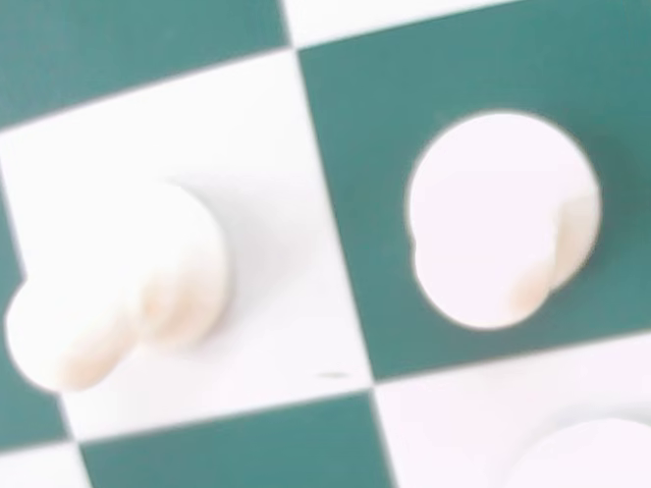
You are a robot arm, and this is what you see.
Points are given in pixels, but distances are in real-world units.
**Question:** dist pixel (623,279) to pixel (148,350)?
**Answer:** Looks like 5.2 cm.

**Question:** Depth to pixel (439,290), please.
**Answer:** Maybe 9.6 cm.

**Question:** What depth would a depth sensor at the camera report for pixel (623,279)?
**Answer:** 12.0 cm, roughly.

